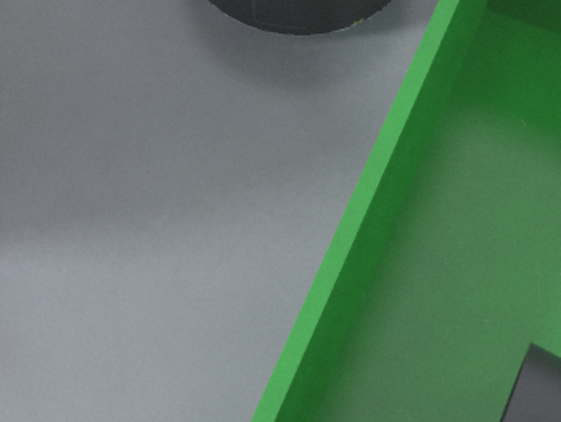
point (425, 366) observed depth: 46 cm
point (425, 366) → point (79, 368) length: 11 cm
d_depth(point (102, 12), point (428, 68)): 10 cm
